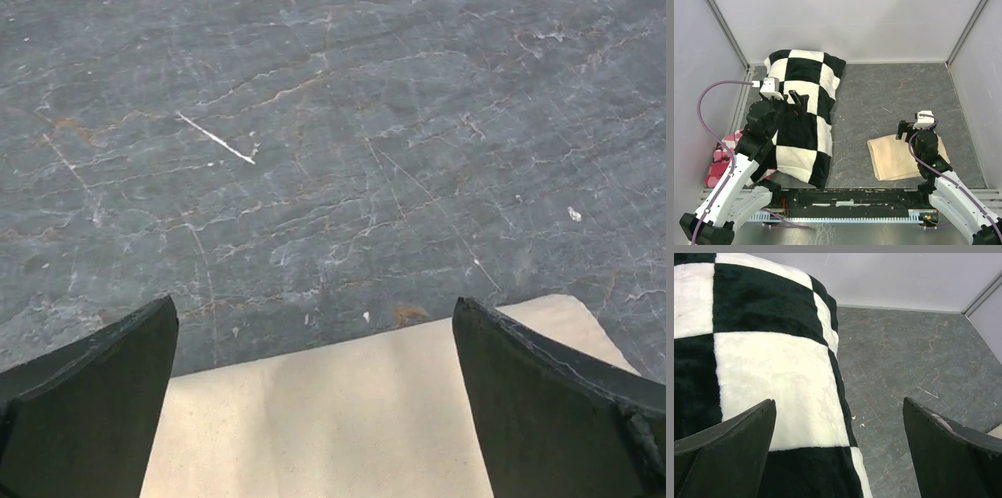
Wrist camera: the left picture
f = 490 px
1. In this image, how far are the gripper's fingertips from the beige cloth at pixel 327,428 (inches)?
The gap is 3.0 in.
